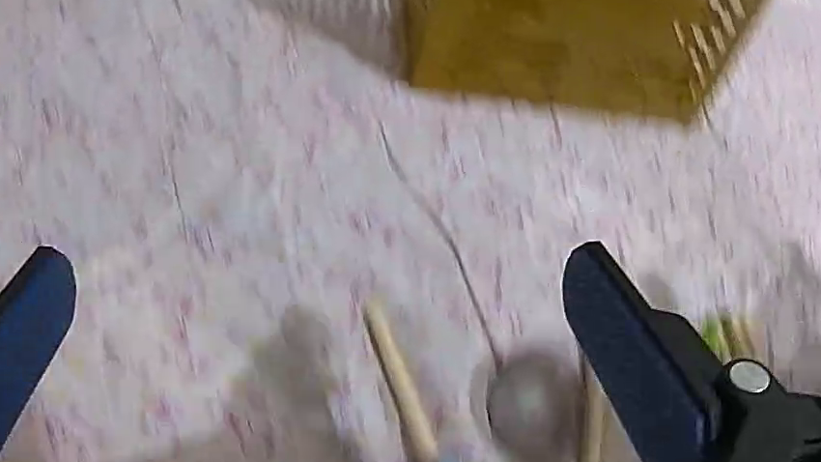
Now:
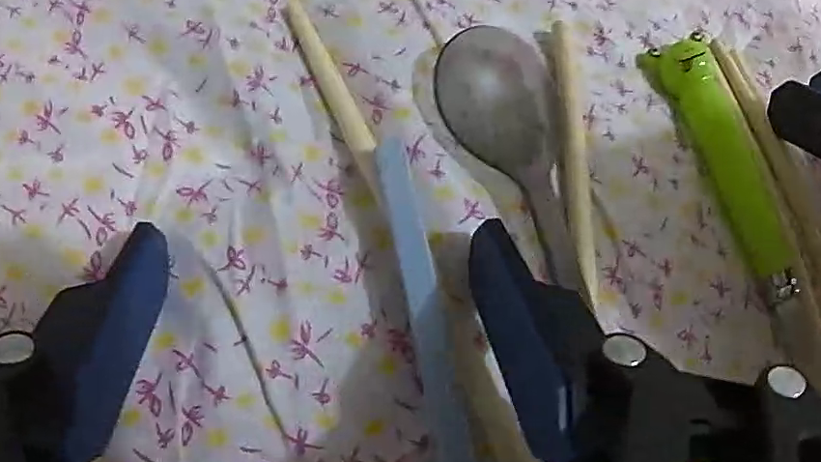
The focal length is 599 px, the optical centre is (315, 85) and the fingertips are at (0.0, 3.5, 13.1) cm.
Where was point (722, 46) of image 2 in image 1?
[733, 314]
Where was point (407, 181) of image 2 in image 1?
out of view
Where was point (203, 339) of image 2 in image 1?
out of view
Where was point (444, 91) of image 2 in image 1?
[495, 401]
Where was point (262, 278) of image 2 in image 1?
out of view
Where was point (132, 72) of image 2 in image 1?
[235, 374]
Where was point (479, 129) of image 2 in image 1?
[518, 433]
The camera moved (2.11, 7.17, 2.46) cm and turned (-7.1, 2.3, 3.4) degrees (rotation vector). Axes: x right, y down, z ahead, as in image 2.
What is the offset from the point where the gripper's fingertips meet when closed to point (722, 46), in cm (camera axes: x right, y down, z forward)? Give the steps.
Same point in image 1: (733, 314)
Lens distortion: too large to triangulate
Estimated depth ≈ 16.3 cm
Right of the camera ≈ 13.4 cm
Down from the camera ≈ -1.3 cm
From the fingertips = (right, down, depth) - fingertips = (13.4, -1.3, 16.3) - (0.0, 3.5, 13.1) = (13.4, -4.8, 3.2) cm
Is that point where the fingertips would close? no
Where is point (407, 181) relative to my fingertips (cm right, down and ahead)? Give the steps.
Same point in image 1: out of view, so can't triangulate
Estimated depth ≈ 13.4 cm
Right of the camera = (x - centre x) * depth / focal length = (407 - 315) * 13.4 / 599 = 2.1 cm
Down from the camera = (y - centre y) * depth / focal length = (181 - 85) * 13.4 / 599 = 2.1 cm
From the fingertips = (right, down, depth) - fingertips = (2.1, 2.1, 13.4) - (0.0, 3.5, 13.1) = (2.1, -1.4, 0.3) cm
Is that point where the fingertips would close? maybe
